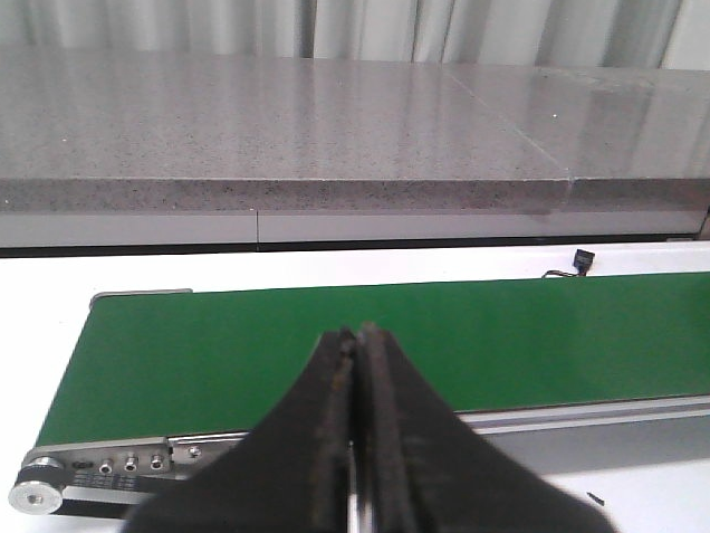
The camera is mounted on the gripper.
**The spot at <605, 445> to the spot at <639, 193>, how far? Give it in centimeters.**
Approximately 36.9 cm

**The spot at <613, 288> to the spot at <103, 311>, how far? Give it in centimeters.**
Approximately 44.0 cm

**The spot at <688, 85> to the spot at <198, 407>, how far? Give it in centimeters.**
Approximately 122.0 cm

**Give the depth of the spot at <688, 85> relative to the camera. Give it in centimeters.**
Approximately 114.8 cm

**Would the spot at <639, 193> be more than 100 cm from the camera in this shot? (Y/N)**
N

